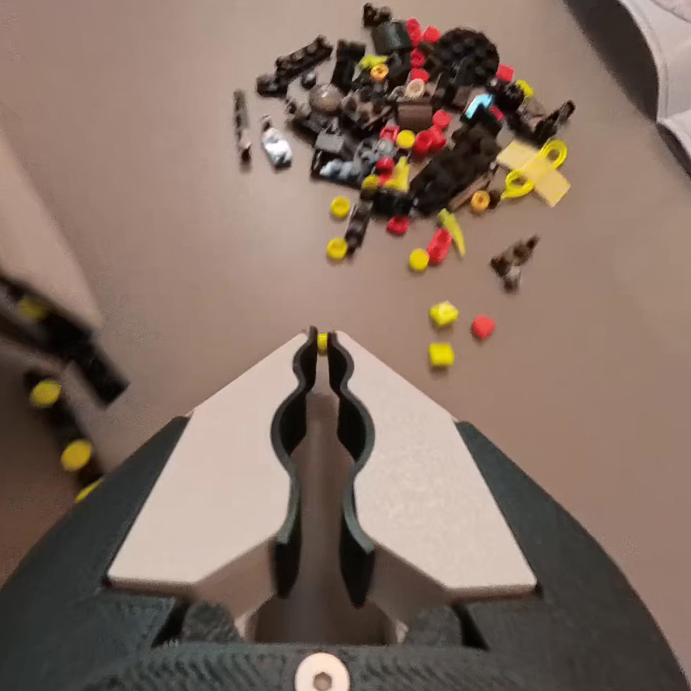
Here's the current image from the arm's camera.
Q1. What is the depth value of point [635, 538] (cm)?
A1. 16.7 centimeters

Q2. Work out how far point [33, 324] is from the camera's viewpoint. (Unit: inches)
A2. 4.4 inches

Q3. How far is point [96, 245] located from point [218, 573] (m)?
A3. 0.154 meters

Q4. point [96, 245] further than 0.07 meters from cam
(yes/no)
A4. yes

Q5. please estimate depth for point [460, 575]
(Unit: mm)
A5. 64 millimeters

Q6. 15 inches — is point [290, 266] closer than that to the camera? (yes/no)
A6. yes

